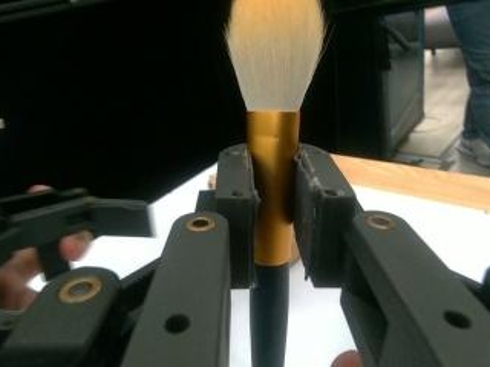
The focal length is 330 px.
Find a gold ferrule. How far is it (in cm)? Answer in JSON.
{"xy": [273, 126], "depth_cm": 10.0}
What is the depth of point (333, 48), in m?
1.276
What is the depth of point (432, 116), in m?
2.145
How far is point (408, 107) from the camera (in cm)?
175.3
